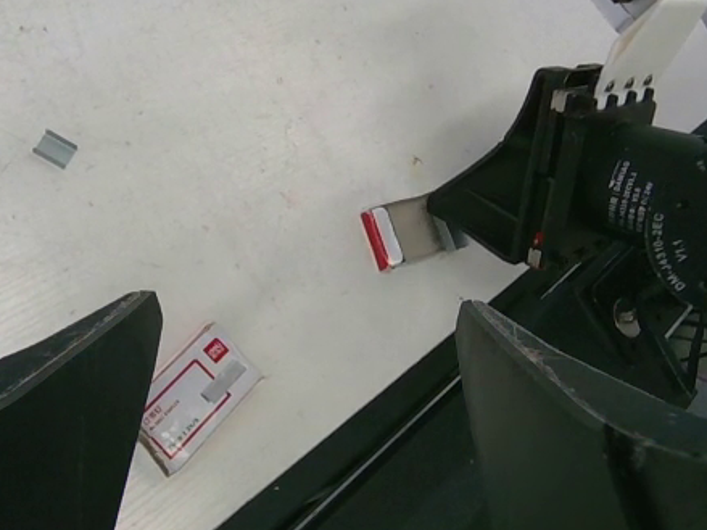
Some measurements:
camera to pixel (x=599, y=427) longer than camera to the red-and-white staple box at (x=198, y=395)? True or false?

false

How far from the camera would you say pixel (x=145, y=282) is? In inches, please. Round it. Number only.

13

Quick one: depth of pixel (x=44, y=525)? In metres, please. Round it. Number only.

0.09

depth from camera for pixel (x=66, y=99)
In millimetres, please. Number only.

322

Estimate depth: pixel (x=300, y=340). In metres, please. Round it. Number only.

0.36

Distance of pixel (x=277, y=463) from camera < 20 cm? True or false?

false

